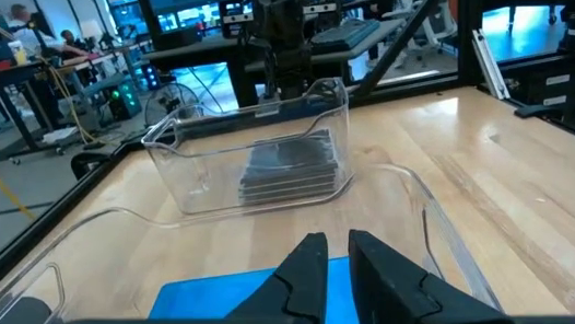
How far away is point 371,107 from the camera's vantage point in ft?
2.308

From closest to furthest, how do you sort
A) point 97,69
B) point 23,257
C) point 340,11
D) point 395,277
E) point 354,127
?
point 395,277 → point 23,257 → point 340,11 → point 354,127 → point 97,69

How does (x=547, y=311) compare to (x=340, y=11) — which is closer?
(x=547, y=311)

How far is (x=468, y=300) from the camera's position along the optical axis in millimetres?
61

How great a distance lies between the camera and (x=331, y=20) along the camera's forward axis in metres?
0.539

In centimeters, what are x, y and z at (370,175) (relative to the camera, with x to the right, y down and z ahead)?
(10.7, 1.8, 45.2)

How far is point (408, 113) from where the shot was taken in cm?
63.0

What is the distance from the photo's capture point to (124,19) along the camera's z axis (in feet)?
13.760

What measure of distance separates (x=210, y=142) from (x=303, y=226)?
36.2 centimetres

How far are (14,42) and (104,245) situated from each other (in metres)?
4.061

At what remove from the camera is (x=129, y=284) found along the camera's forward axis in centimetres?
35.3

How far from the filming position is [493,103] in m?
0.591

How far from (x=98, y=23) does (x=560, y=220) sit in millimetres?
4845

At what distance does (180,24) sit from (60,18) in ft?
11.821

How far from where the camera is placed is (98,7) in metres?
4.107

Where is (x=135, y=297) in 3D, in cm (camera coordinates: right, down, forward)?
(-14.4, 12.8, 33.3)

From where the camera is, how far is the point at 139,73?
14.224 feet

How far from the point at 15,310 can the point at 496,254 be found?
0.413m

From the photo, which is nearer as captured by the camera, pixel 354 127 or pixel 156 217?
pixel 156 217

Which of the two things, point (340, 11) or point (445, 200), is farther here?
point (340, 11)

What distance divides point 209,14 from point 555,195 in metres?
1.233

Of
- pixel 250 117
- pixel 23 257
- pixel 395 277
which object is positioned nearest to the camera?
pixel 395 277

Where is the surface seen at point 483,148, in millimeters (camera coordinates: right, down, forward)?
(260, -18, 457)
